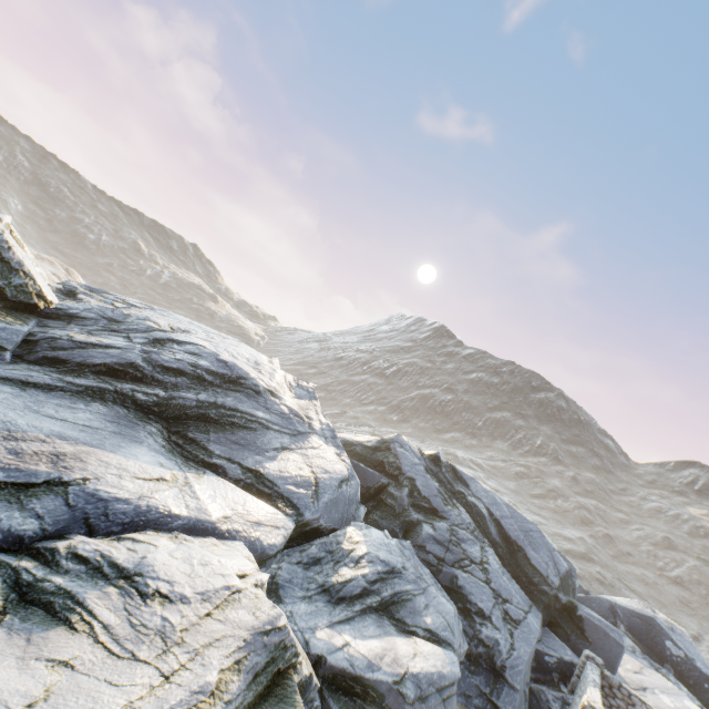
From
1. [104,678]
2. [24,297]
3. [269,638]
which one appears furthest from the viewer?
[24,297]

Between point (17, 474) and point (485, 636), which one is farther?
point (485, 636)

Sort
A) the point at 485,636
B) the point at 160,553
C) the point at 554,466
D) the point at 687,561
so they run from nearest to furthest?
1. the point at 160,553
2. the point at 485,636
3. the point at 687,561
4. the point at 554,466

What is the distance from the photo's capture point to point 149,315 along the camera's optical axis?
1770 cm

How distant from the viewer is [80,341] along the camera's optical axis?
1226 cm

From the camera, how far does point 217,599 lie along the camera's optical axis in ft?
19.9

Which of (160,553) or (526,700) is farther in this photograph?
(526,700)

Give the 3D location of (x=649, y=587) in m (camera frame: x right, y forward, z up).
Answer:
(36.64, 44.00, -28.94)

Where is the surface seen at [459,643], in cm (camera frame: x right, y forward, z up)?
(339, 1148, -935)

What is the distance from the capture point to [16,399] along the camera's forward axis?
30.4ft

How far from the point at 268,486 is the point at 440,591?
24.7 feet

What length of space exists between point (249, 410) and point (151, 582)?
8.82 metres

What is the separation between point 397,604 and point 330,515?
3497 millimetres

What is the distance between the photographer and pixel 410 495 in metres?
18.8

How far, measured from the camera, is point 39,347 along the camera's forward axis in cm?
1148

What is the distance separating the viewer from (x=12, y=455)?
23.6 ft

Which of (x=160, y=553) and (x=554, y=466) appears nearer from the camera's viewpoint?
(x=160, y=553)

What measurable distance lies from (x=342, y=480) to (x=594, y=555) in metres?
47.6

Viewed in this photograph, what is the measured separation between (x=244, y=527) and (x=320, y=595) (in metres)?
3.78

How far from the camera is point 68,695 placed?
13.3 feet

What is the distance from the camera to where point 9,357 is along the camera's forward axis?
1059cm

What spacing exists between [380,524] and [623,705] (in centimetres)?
1138

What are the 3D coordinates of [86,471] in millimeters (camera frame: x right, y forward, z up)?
(-5952, 7887, -2600)
